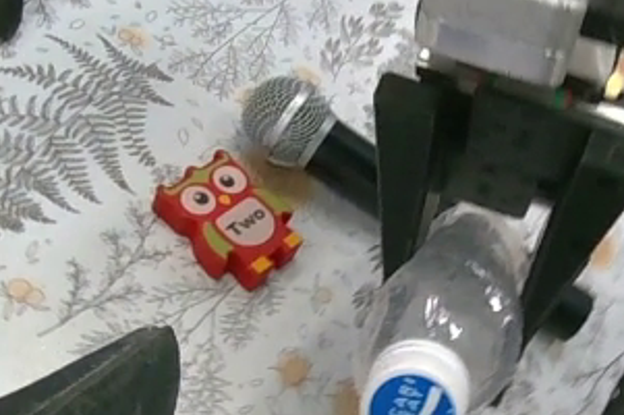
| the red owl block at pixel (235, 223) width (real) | 7.1 centimeters. |
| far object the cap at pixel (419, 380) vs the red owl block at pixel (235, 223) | The red owl block. |
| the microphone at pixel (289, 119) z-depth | 43.8 centimeters. |
